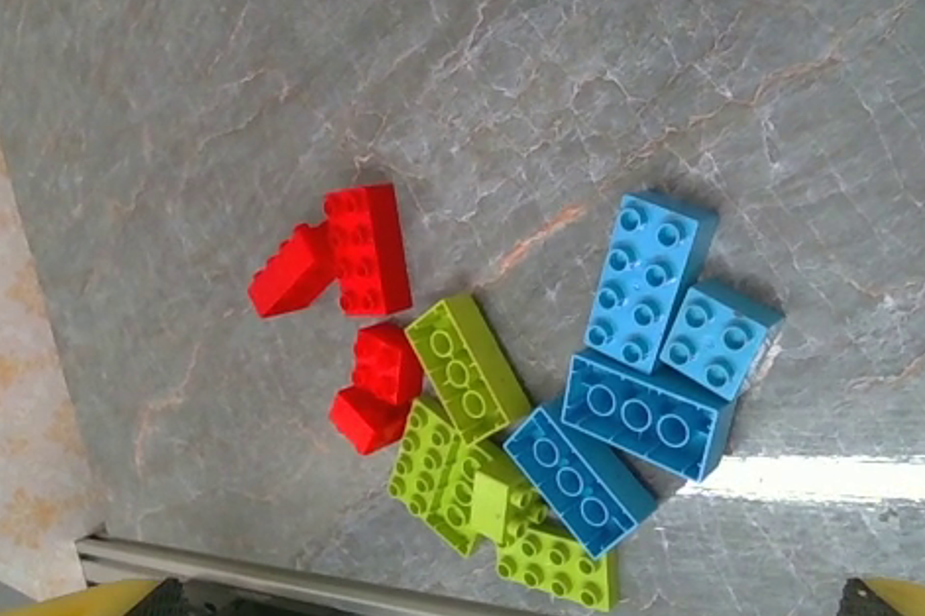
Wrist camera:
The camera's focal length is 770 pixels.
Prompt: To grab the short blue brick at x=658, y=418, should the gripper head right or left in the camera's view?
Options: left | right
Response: right

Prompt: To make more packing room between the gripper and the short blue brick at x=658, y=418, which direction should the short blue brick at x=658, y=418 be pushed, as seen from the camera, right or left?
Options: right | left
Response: right

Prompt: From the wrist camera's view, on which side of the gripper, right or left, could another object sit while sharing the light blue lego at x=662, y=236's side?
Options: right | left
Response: right

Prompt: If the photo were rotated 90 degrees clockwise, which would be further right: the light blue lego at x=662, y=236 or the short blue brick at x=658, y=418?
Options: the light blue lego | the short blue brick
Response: the light blue lego

